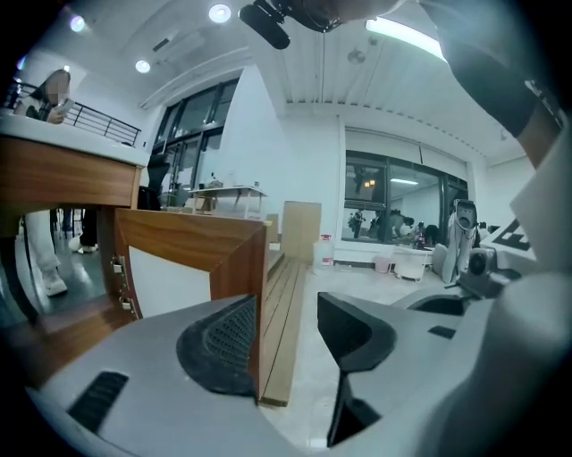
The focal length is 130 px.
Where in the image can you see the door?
(192, 242)

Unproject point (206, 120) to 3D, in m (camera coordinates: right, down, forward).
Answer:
(-2.086, -2.779, 2.661)

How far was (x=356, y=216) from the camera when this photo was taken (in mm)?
2170

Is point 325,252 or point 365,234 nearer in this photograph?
point 325,252

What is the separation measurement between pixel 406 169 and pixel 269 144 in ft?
8.658

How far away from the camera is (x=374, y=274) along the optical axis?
181.4 centimetres

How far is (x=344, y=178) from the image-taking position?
6.554 ft

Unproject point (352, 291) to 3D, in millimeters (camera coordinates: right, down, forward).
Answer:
(704, 704, 1262)

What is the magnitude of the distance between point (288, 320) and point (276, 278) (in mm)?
590

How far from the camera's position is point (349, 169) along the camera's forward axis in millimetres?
2150

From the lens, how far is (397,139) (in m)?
1.901

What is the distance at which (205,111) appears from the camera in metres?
2.759

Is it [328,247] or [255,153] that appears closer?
[328,247]

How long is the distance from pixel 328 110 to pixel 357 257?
105.01 inches

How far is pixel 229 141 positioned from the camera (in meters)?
2.285

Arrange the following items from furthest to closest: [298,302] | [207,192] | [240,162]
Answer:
[240,162], [207,192], [298,302]

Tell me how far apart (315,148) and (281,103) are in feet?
3.220

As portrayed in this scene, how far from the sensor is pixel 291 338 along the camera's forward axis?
548mm
